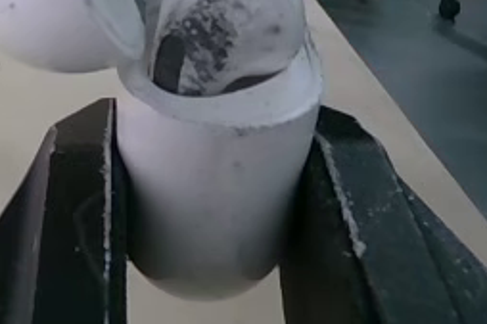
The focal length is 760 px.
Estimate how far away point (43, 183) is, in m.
0.072
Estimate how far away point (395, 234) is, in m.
0.065
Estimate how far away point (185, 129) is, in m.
0.066
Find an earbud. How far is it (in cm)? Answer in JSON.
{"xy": [231, 31], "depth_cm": 6.6}
